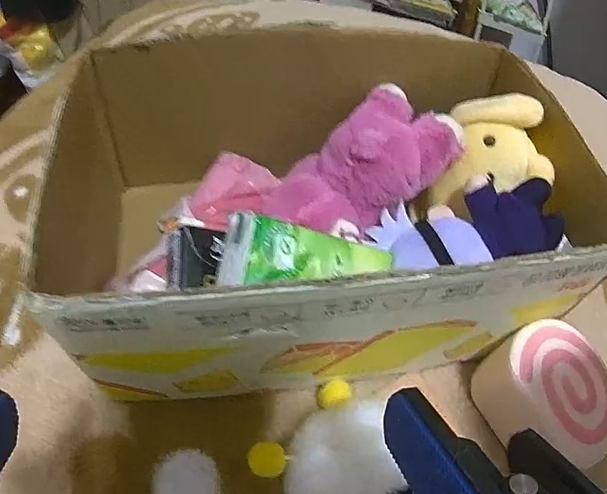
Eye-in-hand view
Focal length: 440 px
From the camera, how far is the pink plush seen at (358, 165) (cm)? 21 cm
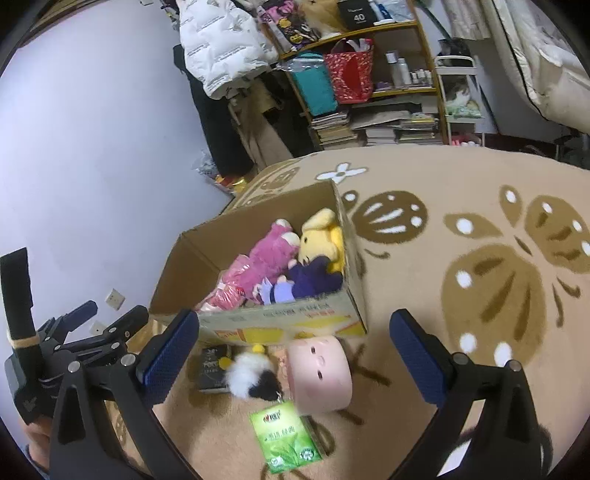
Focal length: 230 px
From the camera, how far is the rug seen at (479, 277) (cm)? 20 cm
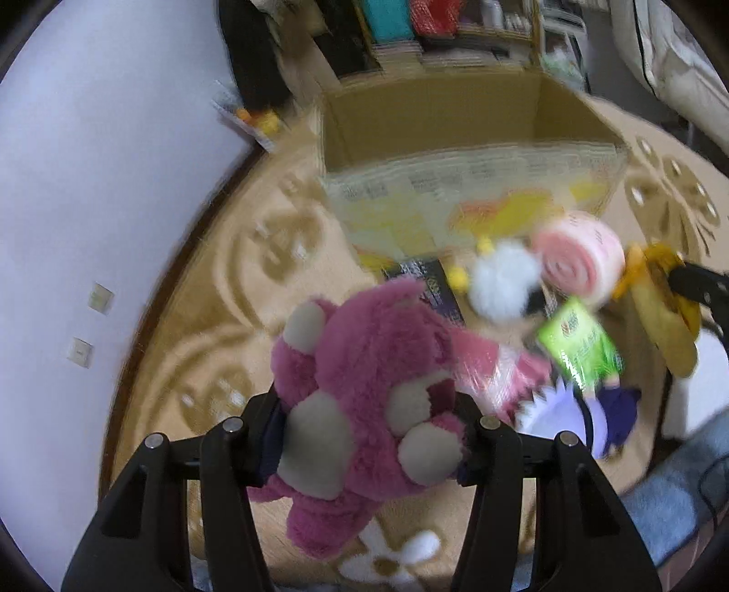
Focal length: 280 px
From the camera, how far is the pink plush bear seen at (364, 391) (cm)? 8 cm
